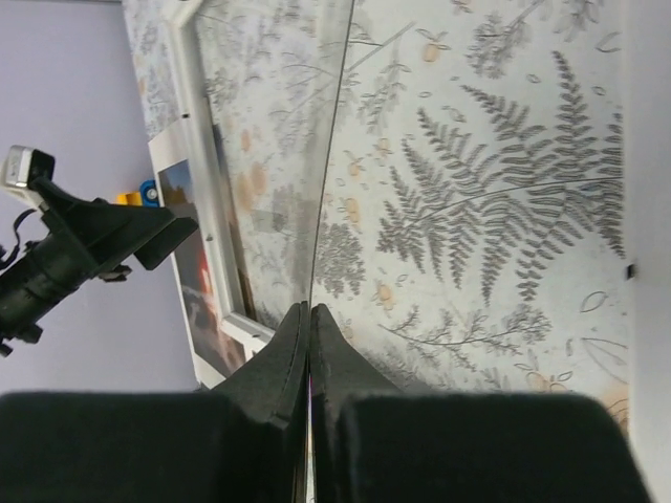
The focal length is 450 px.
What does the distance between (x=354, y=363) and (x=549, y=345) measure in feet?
0.452

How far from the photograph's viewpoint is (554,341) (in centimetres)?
19.5

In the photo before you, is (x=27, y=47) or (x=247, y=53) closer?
(x=247, y=53)

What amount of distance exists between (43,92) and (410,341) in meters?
0.724

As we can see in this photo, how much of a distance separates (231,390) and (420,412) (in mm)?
51

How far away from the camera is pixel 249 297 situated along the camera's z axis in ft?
1.609

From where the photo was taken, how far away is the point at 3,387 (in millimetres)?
693

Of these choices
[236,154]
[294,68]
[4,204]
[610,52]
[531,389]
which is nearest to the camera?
[610,52]

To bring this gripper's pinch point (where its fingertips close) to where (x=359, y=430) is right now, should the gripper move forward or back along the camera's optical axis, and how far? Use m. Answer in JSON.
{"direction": "back", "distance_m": 0.115}

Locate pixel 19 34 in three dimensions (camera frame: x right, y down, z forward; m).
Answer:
(-0.486, -0.334, 0.668)

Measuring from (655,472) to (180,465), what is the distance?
0.203m

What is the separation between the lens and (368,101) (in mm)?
262

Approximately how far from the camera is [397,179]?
0.255 m

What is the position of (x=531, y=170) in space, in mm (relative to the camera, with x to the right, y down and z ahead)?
(79, -33, 188)

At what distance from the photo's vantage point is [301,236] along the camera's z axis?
0.362 m

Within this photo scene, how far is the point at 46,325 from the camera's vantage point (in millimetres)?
717

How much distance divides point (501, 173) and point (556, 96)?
37 mm

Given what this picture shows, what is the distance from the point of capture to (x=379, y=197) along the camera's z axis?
272mm

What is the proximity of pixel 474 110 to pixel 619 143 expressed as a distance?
6.3 centimetres

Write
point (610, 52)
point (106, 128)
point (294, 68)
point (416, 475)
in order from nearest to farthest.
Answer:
point (416, 475), point (610, 52), point (294, 68), point (106, 128)

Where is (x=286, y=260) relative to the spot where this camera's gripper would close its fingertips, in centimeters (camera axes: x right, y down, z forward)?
(-3.4, -1.2, 24.4)

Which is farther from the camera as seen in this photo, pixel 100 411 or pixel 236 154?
pixel 236 154

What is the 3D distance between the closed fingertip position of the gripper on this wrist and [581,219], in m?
0.109

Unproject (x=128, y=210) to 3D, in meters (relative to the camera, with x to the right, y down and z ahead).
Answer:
(-0.190, -0.038, 0.405)

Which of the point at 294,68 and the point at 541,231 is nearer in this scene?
the point at 541,231

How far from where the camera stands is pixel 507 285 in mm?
209

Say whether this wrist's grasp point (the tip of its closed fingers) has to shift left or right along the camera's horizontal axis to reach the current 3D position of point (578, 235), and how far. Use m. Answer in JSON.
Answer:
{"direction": "right", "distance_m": 0.101}
